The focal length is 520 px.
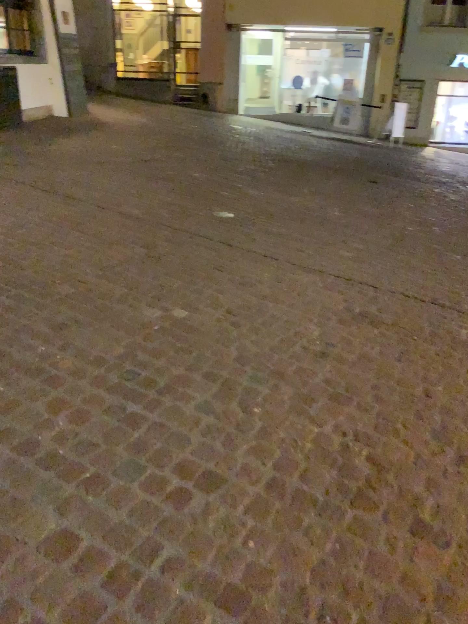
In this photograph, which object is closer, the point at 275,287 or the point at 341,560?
the point at 341,560

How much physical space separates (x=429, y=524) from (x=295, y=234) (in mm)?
3131

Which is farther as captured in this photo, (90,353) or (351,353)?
(351,353)

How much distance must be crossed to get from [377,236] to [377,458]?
321 cm

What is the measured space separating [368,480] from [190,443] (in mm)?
632

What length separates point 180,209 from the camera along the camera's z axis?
4742mm

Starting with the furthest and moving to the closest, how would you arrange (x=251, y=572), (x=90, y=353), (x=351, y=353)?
(x=351, y=353) > (x=90, y=353) > (x=251, y=572)

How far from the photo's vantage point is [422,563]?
4.88ft

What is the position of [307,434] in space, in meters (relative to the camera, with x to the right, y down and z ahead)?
(0.28, 0.49, 1.96)

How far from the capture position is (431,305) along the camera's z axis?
3365 mm

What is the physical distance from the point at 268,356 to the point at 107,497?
112cm

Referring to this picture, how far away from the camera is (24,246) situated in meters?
3.46

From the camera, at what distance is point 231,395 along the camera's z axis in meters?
2.17

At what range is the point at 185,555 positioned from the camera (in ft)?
4.69

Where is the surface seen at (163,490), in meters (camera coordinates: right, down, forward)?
(-0.22, 0.59, 1.64)

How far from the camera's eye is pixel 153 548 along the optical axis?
1437 millimetres

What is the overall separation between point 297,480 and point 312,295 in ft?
5.51

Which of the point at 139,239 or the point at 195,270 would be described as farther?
the point at 139,239

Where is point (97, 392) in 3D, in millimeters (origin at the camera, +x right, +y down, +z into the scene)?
(-546, 352, 2080)

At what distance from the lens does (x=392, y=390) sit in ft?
7.62

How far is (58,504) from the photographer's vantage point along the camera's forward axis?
155 cm

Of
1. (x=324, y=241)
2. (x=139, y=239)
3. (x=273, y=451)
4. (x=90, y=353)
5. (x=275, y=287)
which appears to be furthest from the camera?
(x=324, y=241)

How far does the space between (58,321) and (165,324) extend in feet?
1.74
